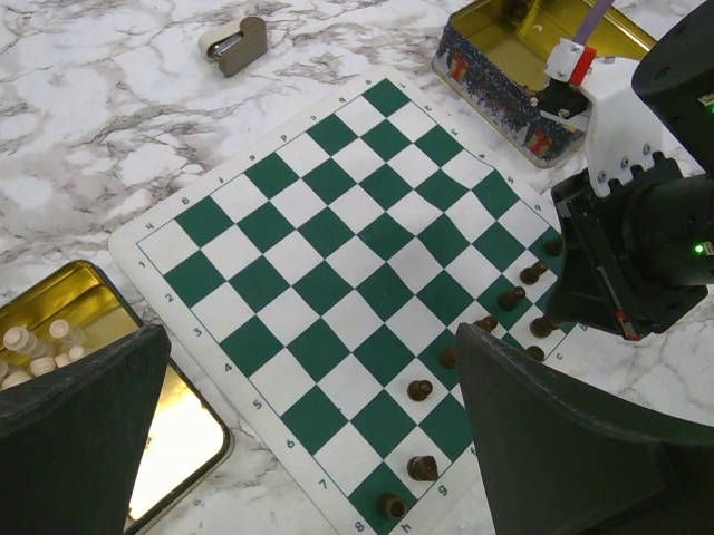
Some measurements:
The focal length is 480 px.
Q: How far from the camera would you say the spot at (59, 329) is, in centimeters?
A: 32.3
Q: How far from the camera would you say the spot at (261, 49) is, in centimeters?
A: 48.6
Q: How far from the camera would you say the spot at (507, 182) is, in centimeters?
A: 46.8
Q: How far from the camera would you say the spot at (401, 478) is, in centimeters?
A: 35.0
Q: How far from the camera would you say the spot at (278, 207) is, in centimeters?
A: 42.3
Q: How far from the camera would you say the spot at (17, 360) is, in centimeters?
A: 33.1
